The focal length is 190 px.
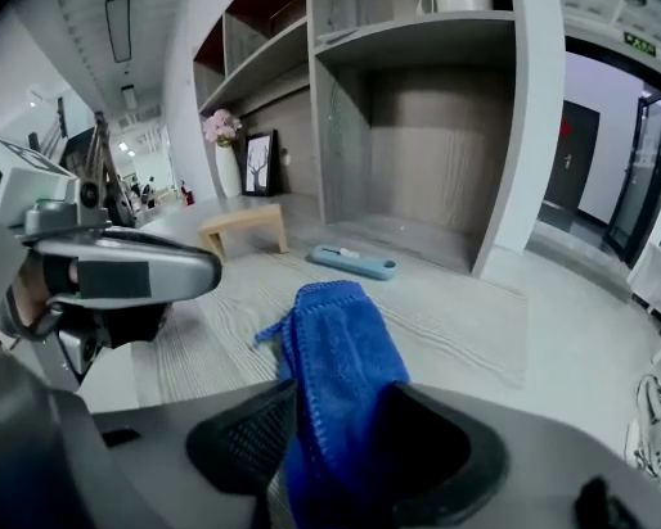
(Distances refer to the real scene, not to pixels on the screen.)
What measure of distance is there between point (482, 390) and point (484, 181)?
11.41 inches

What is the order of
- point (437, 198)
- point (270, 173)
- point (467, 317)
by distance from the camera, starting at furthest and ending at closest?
point (270, 173), point (437, 198), point (467, 317)

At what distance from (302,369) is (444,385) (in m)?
0.09

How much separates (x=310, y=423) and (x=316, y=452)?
0.01 meters

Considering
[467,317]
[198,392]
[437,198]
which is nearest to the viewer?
[198,392]

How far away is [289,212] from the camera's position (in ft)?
1.40

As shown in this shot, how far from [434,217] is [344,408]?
1.117 ft

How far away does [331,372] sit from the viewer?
9.5cm

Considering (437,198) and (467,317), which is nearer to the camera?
(467,317)

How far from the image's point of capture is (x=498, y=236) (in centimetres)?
25.1

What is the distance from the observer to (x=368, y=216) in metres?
0.37

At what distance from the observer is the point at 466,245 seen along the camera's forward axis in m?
0.26

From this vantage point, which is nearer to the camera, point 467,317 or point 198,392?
point 198,392

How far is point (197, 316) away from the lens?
0.17m

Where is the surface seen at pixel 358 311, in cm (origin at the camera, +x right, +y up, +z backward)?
(1.8, -3.0, -12.2)

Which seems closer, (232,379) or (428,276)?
(232,379)

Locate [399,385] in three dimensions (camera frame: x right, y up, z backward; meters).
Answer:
(0.035, -0.062, -0.084)

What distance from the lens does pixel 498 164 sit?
20.8 centimetres

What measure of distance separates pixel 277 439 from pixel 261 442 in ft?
0.04

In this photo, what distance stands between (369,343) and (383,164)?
352 mm

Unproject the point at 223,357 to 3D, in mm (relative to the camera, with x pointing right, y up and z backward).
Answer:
(-87, -72, -134)

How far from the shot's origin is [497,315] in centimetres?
14.2

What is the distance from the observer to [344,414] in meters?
0.08
